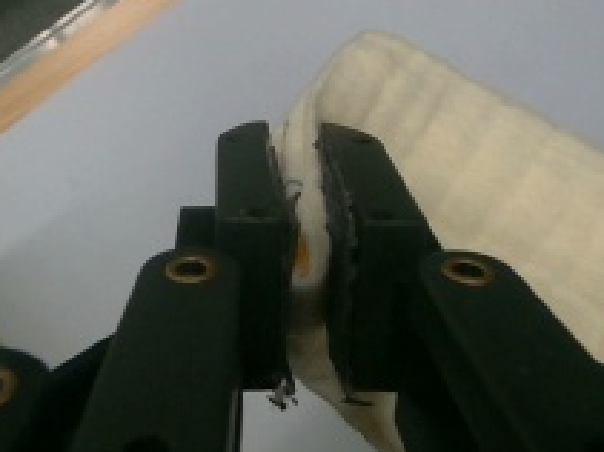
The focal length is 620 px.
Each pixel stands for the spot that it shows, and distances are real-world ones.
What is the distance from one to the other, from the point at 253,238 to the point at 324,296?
2.0 cm

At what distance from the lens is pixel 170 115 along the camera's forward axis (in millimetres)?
306

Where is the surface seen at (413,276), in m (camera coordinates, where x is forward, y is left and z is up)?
(0.079, -0.014, -0.006)

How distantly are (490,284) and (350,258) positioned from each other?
18 millimetres

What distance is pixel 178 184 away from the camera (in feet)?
0.959

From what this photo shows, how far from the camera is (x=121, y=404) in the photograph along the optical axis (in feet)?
0.182

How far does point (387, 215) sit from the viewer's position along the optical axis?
0.086 meters

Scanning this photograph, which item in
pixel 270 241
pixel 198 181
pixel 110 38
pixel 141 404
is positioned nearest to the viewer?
pixel 141 404

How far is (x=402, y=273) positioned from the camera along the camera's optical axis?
0.276 feet

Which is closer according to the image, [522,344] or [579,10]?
[522,344]

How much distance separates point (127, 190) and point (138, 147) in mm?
23

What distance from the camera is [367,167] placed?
0.099 meters

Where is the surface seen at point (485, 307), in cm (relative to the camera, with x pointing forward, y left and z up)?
(7.1, -2.0, -0.9)

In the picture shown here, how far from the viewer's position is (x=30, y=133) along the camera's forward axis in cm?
30.9

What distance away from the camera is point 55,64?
1.145ft

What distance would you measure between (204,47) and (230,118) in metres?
0.047

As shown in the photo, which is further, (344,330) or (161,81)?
(161,81)
